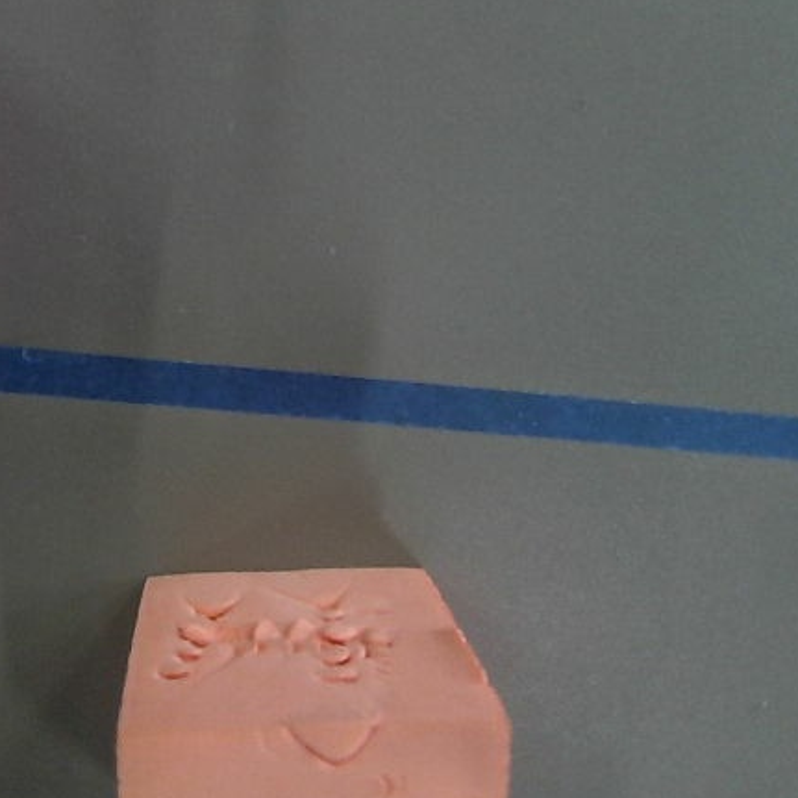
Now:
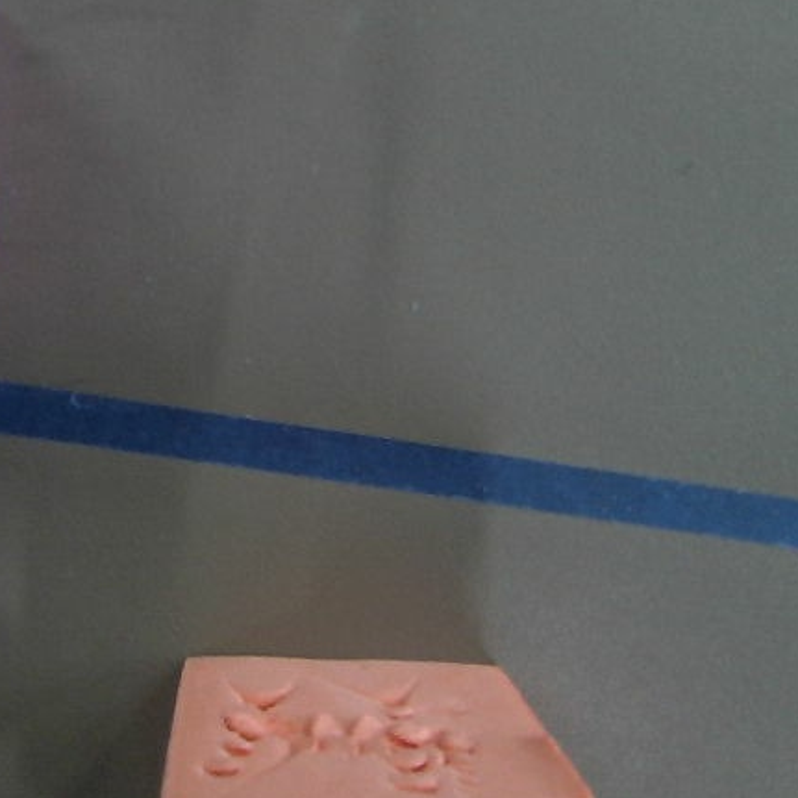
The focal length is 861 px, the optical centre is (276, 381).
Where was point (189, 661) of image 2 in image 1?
[149, 581]
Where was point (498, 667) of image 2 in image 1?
[423, 569]
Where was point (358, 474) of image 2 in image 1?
[289, 407]
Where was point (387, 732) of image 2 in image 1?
[319, 632]
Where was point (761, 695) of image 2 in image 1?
[658, 579]
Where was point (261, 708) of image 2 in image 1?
[211, 618]
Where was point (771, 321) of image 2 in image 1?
[660, 246]
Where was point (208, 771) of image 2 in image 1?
[162, 675]
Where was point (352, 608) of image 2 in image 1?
[291, 525]
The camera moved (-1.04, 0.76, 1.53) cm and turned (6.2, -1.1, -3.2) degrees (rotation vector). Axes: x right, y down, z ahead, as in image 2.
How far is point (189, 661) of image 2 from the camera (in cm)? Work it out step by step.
In image 1: (149, 581)
Lens distortion: small
With the camera's turn undone = (149, 581) rotated by (-6.2, 1.1, 3.2) degrees = (148, 674)
Disparity in x = 148 − 189 = -41 px
Pixels from centre = 148 − 276 = -128 px
Depth = (focal length × move right − pixels from centre × move ahead) / disparity = (861 × (-1.04) − (-128) × 1.53) / (-41) = (-895.44 − (-195.84)) / (-41) = -699.6 / (-41) = 17.1 cm
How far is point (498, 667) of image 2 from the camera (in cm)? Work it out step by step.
In image 1: (423, 569)
Lens distortion: small
With the camera's turn undone = (423, 569) rotated by (-6.2, 1.1, 3.2) degrees = (431, 679)
Disparity in x = 431 − 498 = -67 px
Pixels from centre = 431 − 276 = 155 px
Depth = (focal length × move right − pixels from centre × move ahead) / disparity = (861 × (-1.04) − 155 × 1.53) / (-67) = (-895.44 − 237.15) / (-67) = -1132.59 / (-67) = 16.9 cm
